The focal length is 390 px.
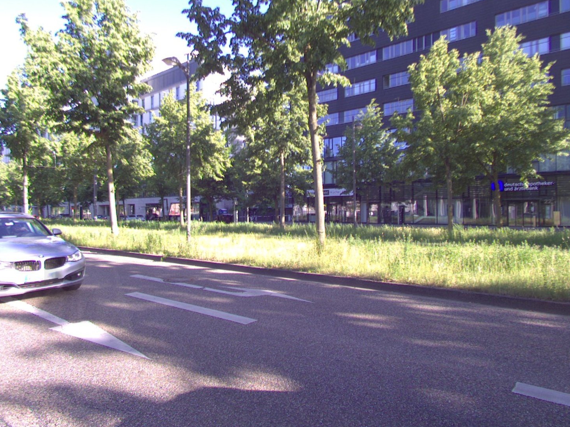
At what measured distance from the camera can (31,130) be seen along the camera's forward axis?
2172 cm

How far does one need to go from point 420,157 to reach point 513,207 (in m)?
24.7

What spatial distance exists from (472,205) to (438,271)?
127 ft

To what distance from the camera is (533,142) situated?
25.8 m

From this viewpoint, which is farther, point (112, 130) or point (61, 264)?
point (112, 130)

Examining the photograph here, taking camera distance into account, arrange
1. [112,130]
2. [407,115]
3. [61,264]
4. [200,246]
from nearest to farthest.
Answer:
1. [61,264]
2. [200,246]
3. [112,130]
4. [407,115]

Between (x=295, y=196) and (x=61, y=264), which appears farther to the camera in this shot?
(x=295, y=196)

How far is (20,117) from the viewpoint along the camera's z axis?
19.7 m

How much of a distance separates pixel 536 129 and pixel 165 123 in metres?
25.0

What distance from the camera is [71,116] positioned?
599 inches

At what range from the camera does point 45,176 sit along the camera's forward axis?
47460 mm

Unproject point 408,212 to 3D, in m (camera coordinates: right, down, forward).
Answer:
(14.90, -0.07, 48.36)

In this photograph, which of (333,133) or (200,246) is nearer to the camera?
(200,246)

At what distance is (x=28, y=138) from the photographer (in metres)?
20.7

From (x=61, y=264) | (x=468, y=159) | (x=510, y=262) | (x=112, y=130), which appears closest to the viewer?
(x=61, y=264)

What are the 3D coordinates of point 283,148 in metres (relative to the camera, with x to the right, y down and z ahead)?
(-0.10, -3.97, 24.56)

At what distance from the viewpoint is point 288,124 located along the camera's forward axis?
79.3ft

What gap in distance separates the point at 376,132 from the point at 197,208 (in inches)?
1702

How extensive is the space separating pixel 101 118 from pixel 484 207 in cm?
4102

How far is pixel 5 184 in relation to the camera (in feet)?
205

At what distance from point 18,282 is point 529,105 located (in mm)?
29039

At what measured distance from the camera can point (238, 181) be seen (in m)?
40.0

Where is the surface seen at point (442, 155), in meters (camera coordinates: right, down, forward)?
(7.34, -2.63, 18.71)
